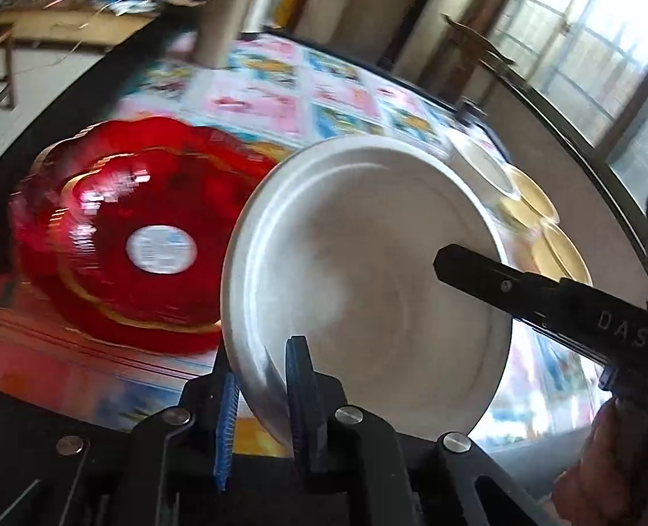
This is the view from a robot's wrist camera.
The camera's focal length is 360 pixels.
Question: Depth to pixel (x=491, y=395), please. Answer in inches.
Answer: 5.2 in or so.

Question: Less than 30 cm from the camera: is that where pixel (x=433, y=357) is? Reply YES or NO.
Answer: YES

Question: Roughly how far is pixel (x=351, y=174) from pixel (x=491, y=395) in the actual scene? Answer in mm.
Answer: About 111 mm apart.

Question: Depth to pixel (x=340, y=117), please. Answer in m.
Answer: 0.499 m or so.

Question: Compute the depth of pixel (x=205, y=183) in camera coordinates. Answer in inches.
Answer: 10.8 in from the camera.

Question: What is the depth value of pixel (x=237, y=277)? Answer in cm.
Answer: About 10.2 cm.

